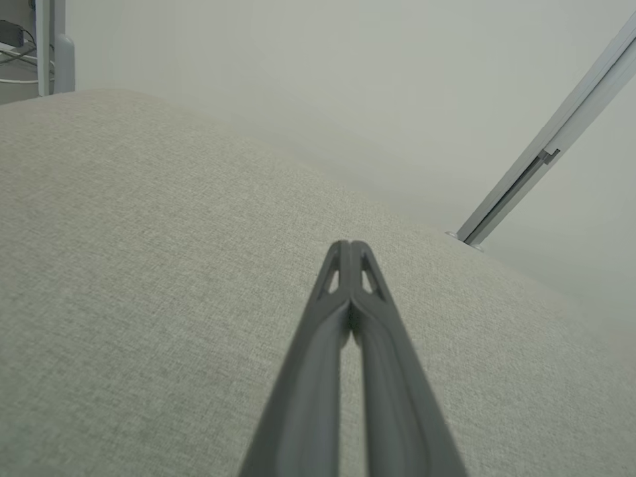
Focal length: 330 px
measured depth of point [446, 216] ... 728 mm
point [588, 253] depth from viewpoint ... 674 mm
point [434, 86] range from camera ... 595 mm
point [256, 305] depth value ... 230 mm
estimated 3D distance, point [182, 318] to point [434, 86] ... 602 mm
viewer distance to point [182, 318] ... 207 mm
